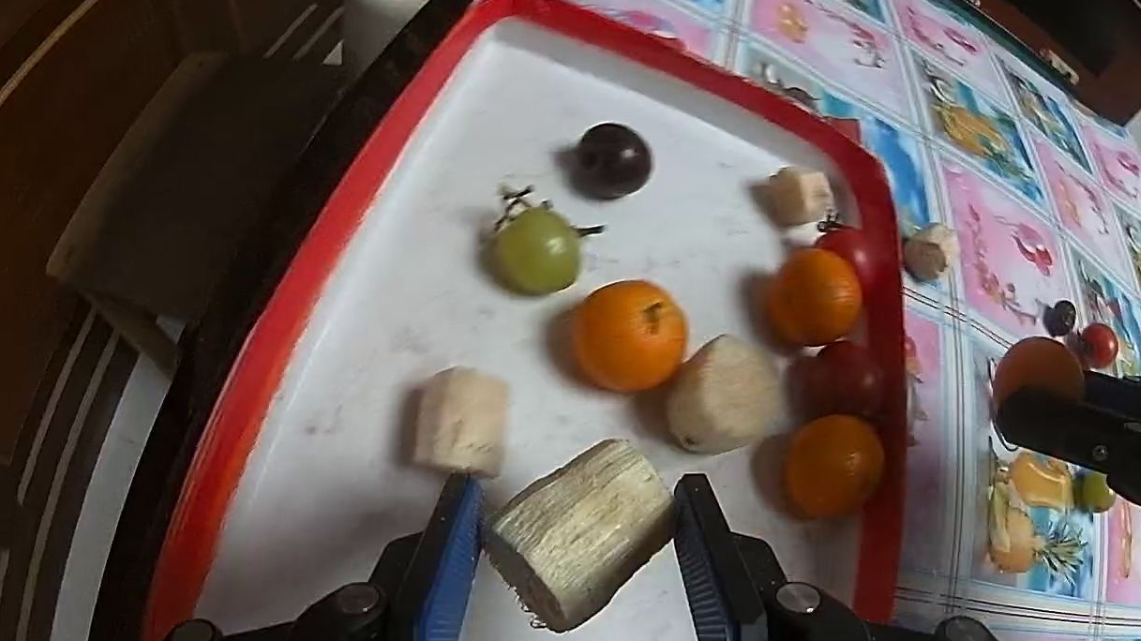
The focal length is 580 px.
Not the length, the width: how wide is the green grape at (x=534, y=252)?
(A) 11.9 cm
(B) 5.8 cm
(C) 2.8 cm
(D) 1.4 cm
(C)
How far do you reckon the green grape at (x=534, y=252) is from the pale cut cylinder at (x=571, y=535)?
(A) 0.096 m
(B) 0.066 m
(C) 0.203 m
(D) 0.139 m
(A)
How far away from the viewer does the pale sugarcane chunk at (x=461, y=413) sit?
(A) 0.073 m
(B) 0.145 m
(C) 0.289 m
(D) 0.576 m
(B)
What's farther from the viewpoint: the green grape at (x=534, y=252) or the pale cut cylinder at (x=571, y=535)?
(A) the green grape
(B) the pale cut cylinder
(A)
